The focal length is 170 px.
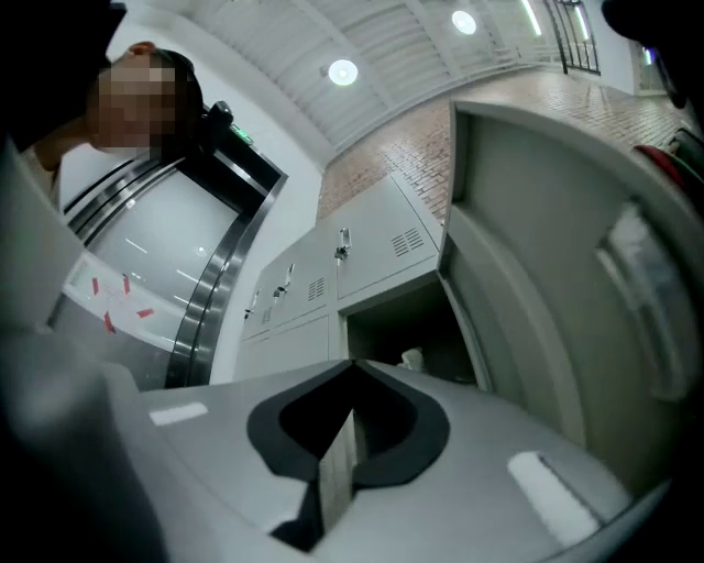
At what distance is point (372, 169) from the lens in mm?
1635

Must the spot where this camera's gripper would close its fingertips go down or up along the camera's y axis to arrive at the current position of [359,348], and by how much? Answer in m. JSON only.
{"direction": "down", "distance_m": 0.110}

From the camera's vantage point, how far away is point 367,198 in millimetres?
547

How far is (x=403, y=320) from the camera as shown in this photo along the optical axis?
1.237 ft

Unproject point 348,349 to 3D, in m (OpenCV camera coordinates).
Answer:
(-0.013, 0.152, 0.342)

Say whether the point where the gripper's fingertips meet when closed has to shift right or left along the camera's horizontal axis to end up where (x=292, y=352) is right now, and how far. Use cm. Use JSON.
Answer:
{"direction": "left", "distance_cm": 16.1}

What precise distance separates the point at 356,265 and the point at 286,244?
3.234ft

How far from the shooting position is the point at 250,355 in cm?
54.6

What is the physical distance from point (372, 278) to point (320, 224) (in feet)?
1.417

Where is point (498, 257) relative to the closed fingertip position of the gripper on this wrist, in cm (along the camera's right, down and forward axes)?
(12.7, -7.0, 0.6)

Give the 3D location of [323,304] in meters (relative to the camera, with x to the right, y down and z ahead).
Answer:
(-0.078, 0.066, 0.425)

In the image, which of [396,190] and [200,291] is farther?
[200,291]

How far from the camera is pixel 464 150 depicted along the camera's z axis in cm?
11.3

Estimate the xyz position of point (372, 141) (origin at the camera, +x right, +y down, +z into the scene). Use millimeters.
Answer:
(291, -2189, 2196)

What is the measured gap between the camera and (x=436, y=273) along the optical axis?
11.11 inches

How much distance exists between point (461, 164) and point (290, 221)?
148.8 cm

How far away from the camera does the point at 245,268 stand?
860mm

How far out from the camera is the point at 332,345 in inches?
13.54

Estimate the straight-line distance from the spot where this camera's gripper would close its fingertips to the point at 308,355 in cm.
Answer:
31.5

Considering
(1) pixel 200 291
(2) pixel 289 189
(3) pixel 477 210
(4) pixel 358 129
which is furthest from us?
(4) pixel 358 129

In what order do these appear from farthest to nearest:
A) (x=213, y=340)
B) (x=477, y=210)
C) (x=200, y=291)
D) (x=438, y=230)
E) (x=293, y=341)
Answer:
(x=200, y=291) → (x=213, y=340) → (x=293, y=341) → (x=438, y=230) → (x=477, y=210)

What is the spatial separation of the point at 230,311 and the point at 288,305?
16.77 inches

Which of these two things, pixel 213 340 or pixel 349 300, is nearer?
pixel 349 300

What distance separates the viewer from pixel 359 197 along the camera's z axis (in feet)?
1.946

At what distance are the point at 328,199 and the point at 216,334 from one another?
1785 millimetres

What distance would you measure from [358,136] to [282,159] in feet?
6.147

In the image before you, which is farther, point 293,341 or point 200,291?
point 200,291
